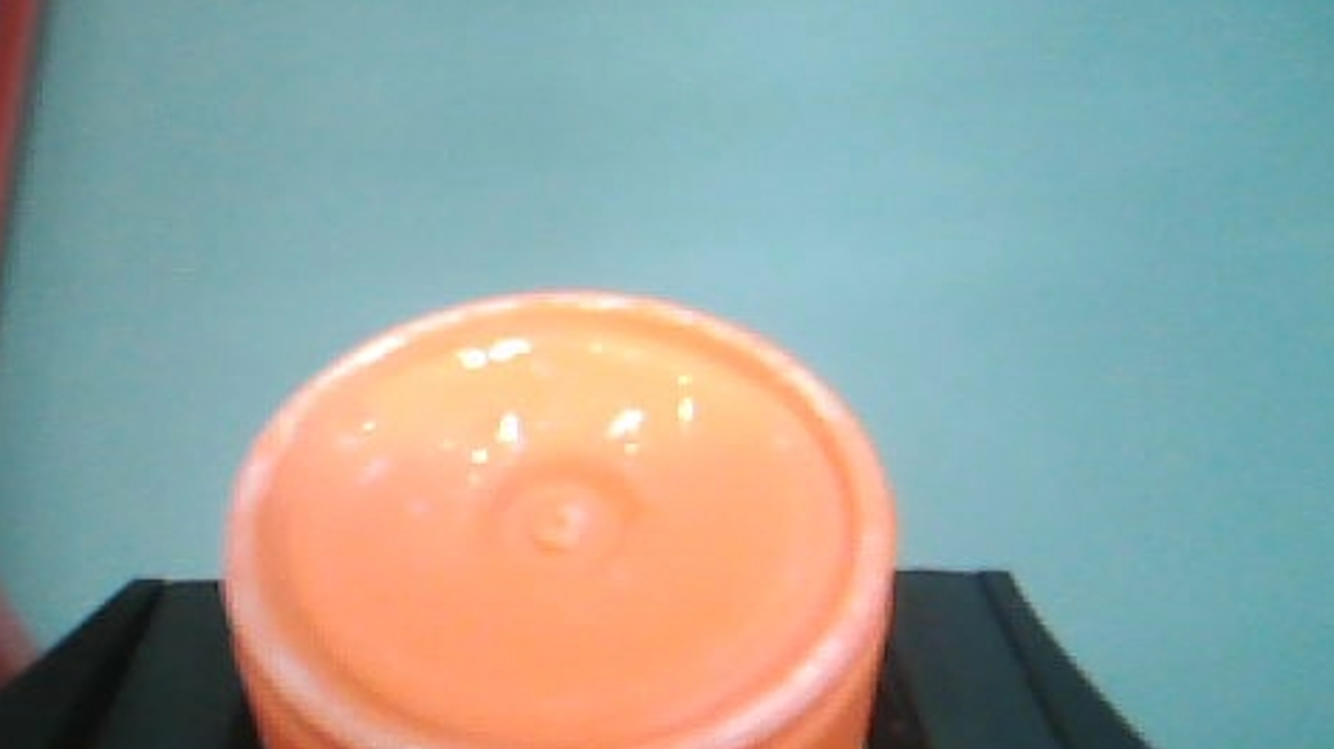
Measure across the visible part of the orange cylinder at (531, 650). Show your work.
True size: about 5.2 cm
Edge pixels: (233, 650), (883, 650)
Apparent size = 883 - 233 = 650 px
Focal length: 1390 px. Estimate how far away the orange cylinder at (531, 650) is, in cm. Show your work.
Distance from the camera = focal length * true size / apparent size = 1390 * 5.2 / 650 = 11.1 cm
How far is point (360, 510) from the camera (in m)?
0.119
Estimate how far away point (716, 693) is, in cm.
10.4
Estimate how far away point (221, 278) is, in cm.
148.6
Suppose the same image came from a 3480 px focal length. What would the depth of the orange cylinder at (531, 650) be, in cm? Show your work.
Distance from the camera = focal length * true size / apparent size = 3480 * 5.2 / 650 = 27.8 cm
